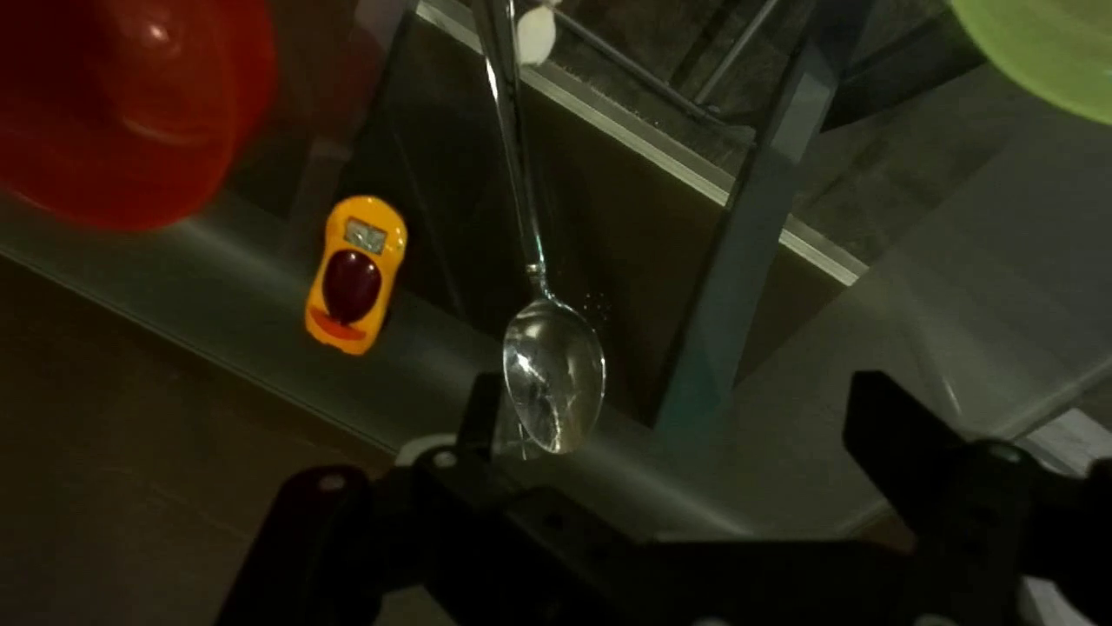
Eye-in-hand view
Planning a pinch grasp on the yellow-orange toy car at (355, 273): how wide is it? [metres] about 0.029 metres
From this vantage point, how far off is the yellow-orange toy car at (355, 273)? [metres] about 0.248 metres
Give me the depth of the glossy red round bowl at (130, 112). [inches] about 9.3 inches
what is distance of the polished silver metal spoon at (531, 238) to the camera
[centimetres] about 24.9 centimetres
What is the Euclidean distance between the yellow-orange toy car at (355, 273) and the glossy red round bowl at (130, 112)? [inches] about 3.9 inches
